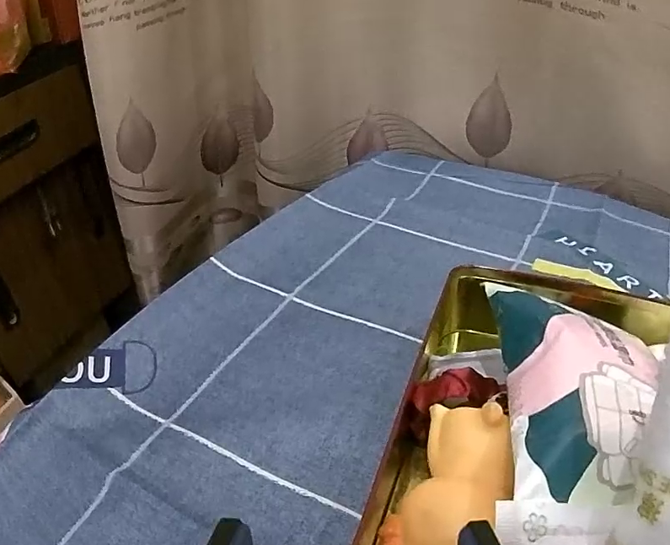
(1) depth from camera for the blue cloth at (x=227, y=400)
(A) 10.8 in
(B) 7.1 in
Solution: A
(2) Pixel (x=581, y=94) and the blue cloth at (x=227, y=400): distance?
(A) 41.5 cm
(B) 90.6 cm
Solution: A
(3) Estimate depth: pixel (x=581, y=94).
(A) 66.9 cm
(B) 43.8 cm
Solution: B
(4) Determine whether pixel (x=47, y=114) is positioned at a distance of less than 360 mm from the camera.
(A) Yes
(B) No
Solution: B
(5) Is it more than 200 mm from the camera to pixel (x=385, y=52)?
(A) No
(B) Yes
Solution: B
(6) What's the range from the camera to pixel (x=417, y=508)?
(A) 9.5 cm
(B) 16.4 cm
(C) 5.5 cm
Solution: B
